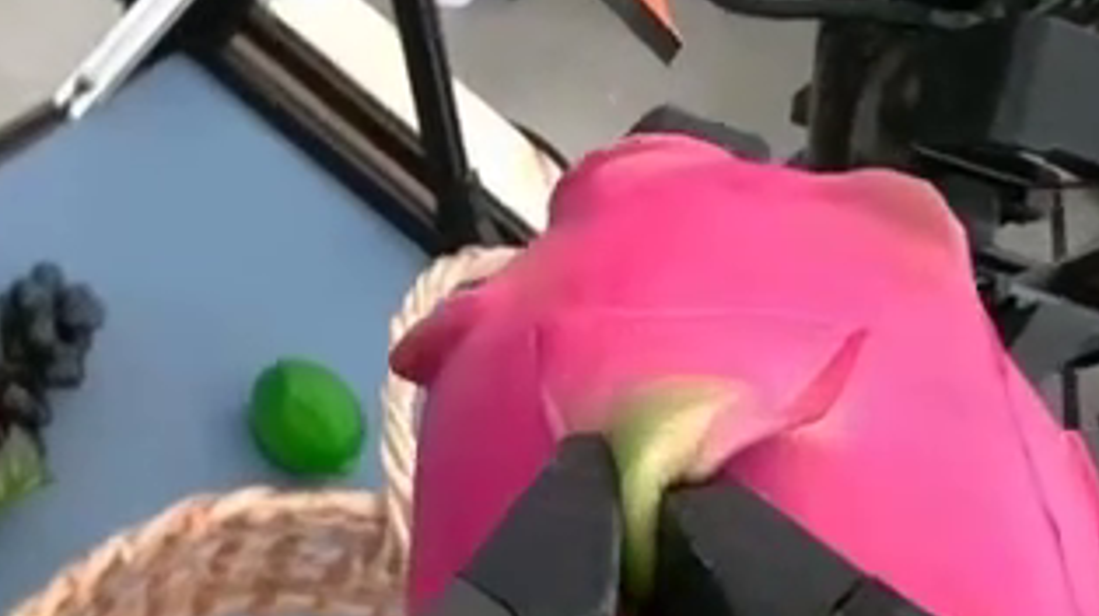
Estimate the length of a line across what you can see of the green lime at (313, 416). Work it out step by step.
Physical size ~ 5.7 cm
Edge pixels: (250, 416), (362, 416)
Apparent size = 362 - 250 = 112 px
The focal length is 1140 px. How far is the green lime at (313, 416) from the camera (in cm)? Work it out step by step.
Depth = focal length * physical size / apparent size = 1140 * 5.7 / 112 = 58.0 cm
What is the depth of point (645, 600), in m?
0.091
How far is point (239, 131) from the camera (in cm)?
71.9
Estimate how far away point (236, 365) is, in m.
0.610
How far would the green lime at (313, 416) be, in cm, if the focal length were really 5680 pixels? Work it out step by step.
Depth = focal length * physical size / apparent size = 5680 * 5.7 / 112 = 289.1 cm
